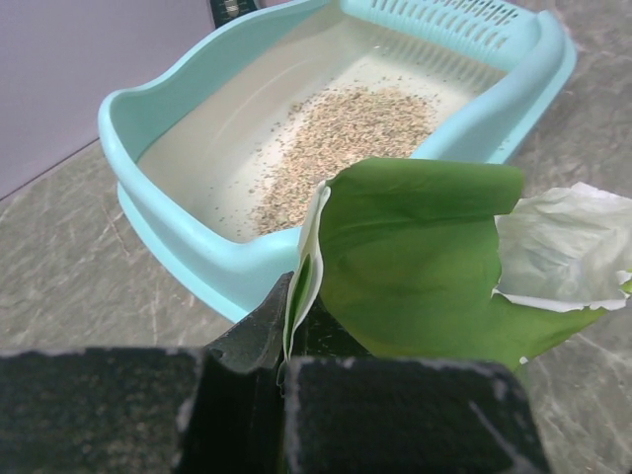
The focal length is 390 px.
Give me the depth of the spot at pixel [442, 326].
A. 16.0 cm
B. 70.0 cm
C. 33.5 cm
-> A
The spot at pixel [168, 60] and the spot at pixel [132, 339]: distance?
A. 15.7 cm
B. 74.2 cm
C. 44.2 cm
D. 26.3 cm
-> C
What's farther from the viewpoint: the spot at pixel [168, 60] or the spot at pixel [409, 352]?
A. the spot at pixel [409, 352]
B. the spot at pixel [168, 60]
-> B
in the picture how much farther away the spot at pixel [106, 194] is than the spot at pixel [434, 415]
A. 27.2 cm
B. 51.1 cm
-> B
Does the spot at pixel [138, 445] or the spot at pixel [132, 339] sit farther from the camera?
A. the spot at pixel [132, 339]
B. the spot at pixel [138, 445]
-> A
